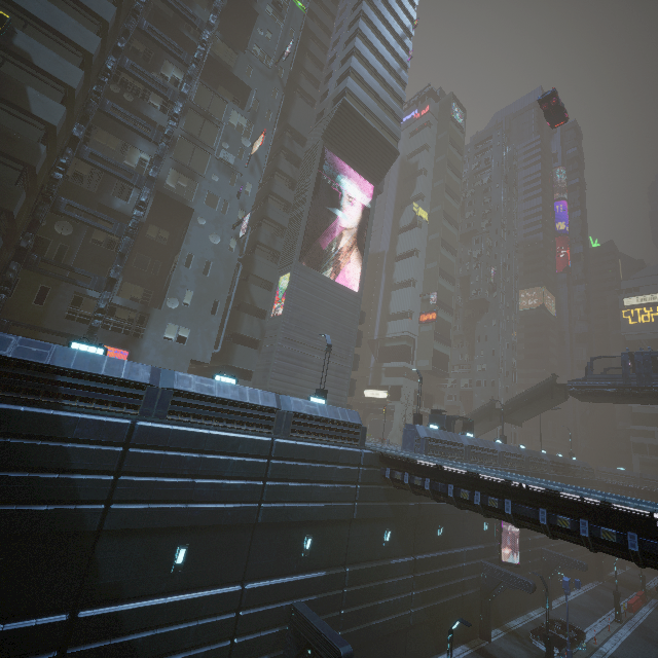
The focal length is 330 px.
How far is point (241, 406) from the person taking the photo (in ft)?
50.6

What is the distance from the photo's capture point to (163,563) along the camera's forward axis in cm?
1237

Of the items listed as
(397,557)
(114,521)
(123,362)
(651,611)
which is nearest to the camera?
(114,521)

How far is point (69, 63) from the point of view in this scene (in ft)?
66.9

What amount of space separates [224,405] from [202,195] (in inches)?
812

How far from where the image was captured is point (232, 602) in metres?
13.6

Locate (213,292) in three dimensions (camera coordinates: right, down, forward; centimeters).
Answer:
(-968, -306, 2755)

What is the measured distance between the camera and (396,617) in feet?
63.1

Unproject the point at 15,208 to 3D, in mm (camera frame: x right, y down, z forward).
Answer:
(-17232, -6650, 18109)

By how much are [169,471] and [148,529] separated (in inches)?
82.3

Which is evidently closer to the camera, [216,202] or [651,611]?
[216,202]

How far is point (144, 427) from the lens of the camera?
40.4 feet

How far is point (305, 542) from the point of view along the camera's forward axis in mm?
16203

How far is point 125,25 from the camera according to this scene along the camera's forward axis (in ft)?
77.2

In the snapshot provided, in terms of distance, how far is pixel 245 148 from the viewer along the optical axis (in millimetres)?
31141

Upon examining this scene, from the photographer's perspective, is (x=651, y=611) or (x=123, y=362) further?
(x=651, y=611)

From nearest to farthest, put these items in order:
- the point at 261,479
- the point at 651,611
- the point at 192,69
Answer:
1. the point at 261,479
2. the point at 192,69
3. the point at 651,611

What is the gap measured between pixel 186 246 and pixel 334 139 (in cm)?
2079

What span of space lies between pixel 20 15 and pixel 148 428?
2592 centimetres

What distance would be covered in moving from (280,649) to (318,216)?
5272 cm

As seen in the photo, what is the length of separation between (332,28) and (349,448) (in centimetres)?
5283

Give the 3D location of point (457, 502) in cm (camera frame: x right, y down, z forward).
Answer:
(626, 847, 1608)
